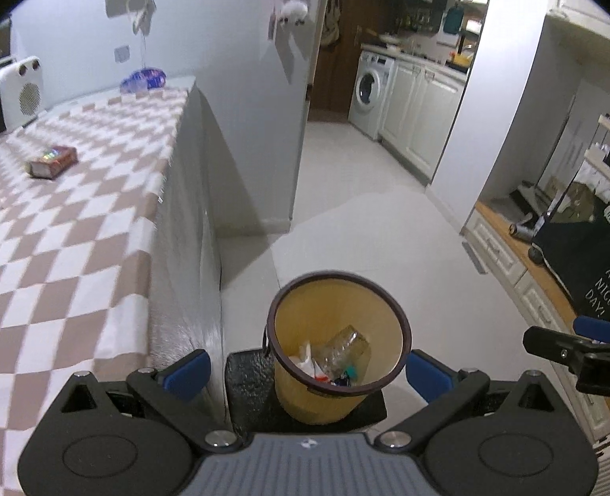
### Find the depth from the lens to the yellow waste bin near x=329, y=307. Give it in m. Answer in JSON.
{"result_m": 0.595}

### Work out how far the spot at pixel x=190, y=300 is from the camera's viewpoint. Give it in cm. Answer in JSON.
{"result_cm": 45.1}

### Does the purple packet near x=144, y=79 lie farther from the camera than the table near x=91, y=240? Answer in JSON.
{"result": true}

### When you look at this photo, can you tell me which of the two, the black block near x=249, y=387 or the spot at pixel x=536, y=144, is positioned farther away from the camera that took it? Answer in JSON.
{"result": "spot at pixel x=536, y=144"}

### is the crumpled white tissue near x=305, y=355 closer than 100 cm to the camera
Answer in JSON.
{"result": true}

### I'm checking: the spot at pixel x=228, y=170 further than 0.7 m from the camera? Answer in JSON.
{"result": true}

